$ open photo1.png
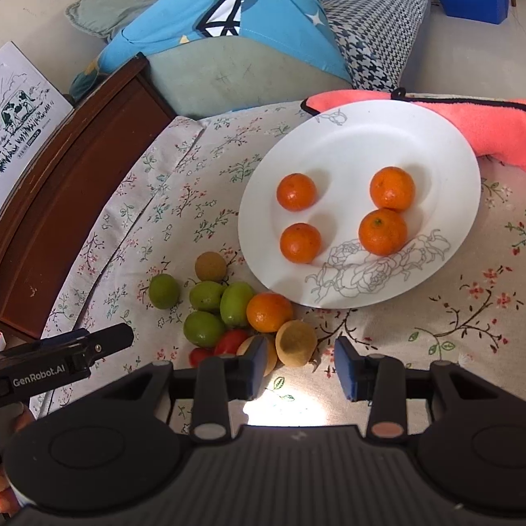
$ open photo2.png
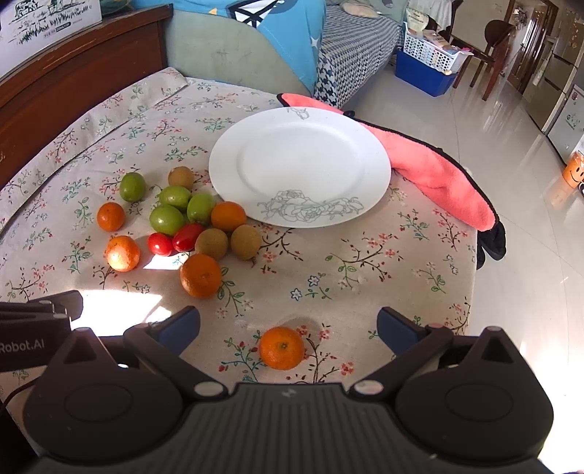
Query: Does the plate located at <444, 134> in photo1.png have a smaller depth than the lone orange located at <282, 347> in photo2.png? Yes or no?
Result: No.
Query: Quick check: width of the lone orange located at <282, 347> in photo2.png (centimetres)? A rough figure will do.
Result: Approximately 3 cm.
